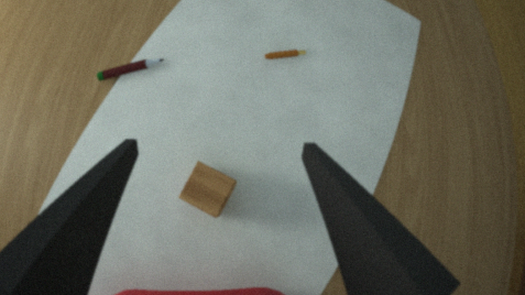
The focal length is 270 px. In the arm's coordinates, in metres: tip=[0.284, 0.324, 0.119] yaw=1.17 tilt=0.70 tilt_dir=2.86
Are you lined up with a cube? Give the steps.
Cube: pixel (208, 189)
Where the gripper would land if it went straight down: (233, 177)
Gap right in the image: about -0.020 m
Gap up in the image: about -0.015 m
Image right, in the arm's axes = (cos(yaw), sin(yaw)) = (cos(1.17), sin(1.17)) = (0.390, 0.921)
Image up, in the arm's axes = (-sin(yaw), cos(yaw)) = (-0.921, 0.390)
Move = gap right * image right + gap up * image up = -0.020 * (0.390, 0.921) + (-0.015) * (-0.921, 0.390) = (0.006, -0.024) m
New position = tip + move = (0.284, 0.324) + (0.006, -0.024) = (0.290, 0.300) m
Length of the move = sqrt(0.006^2 + (-0.024)^2) = 0.025 m
Lined up (within 0.02 m)? 0.025 >= 0.02, so no
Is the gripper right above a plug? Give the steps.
Plug: pixel (284, 54)
Where the gripper would land if it went straight down: (233, 177)
Gap right in the image: about 0.061 m
Gap up in the image: about 0.144 m
Image right, in the arm's axes = (cos(yaw), sin(yaw)) = (cos(1.17), sin(1.17)) = (0.390, 0.921)
Image up, in the arm's axes = (-sin(yaw), cos(yaw)) = (-0.921, 0.390)
Move = gap right * image right + gap up * image up = 0.061 * (0.390, 0.921) + 0.144 * (-0.921, 0.390) = (-0.109, 0.112) m
New position = tip + move = (0.284, 0.324) + (-0.109, 0.112) = (0.175, 0.436) m
Length of the move = sqrt((-0.109)^2 + 0.112^2) = 0.156 m
Lined up (within 0.02 m)? 0.156 >= 0.02, so no
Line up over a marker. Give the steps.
Marker: pixel (127, 68)
Where the gripper would land if it went straight down: (233, 177)
Gap right in the image: about -0.133 m
Gap up in the image: about 0.128 m
Image right, in the arm's axes = (cos(yaw), sin(yaw)) = (cos(1.17), sin(1.17)) = (0.390, 0.921)
Image up, in the arm's axes = (-sin(yaw), cos(yaw)) = (-0.921, 0.390)
Move = gap right * image right + gap up * image up = -0.133 * (0.390, 0.921) + 0.128 * (-0.921, 0.390) = (-0.170, -0.073) m
New position = tip + move = (0.284, 0.324) + (-0.170, -0.073) = (0.114, 0.251) m
Length of the move = sqrt((-0.170)^2 + (-0.073)^2) = 0.185 m
Lined up before moving (within 0.02 m)? 0.185 >= 0.02, so no
